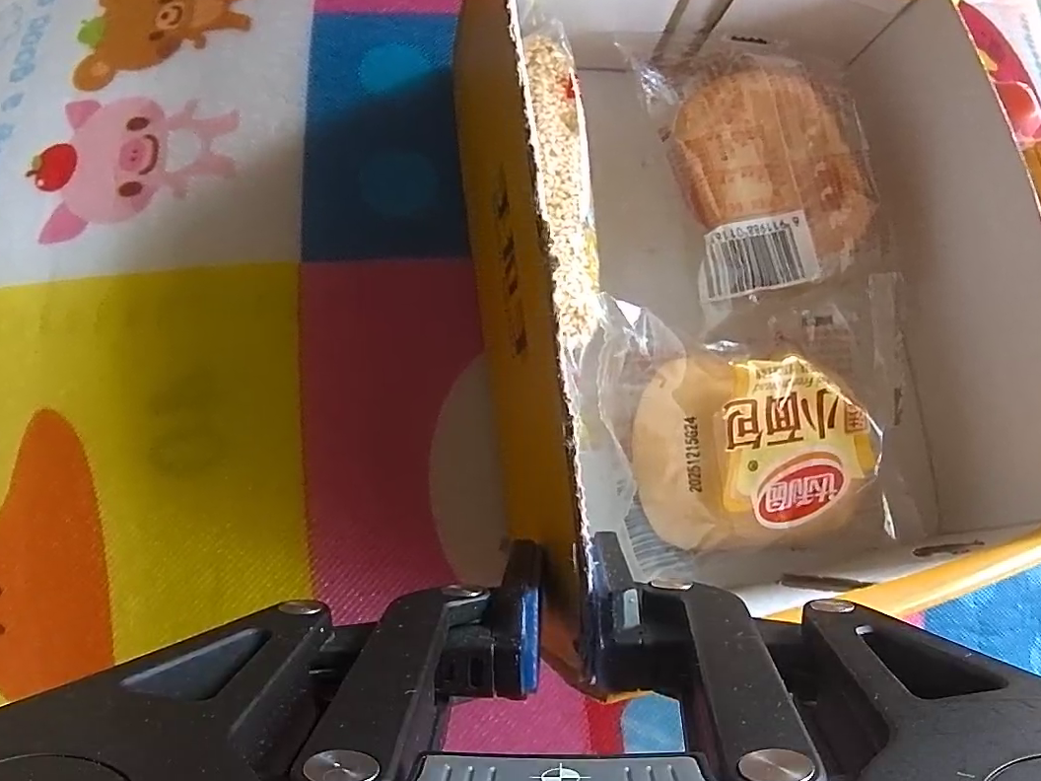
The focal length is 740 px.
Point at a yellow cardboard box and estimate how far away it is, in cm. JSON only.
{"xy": [1001, 443], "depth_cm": 19.4}
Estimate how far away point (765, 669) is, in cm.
7.6
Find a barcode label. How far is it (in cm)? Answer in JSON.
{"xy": [771, 251], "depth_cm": 21.1}
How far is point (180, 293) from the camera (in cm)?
19.0
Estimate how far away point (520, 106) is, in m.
0.138
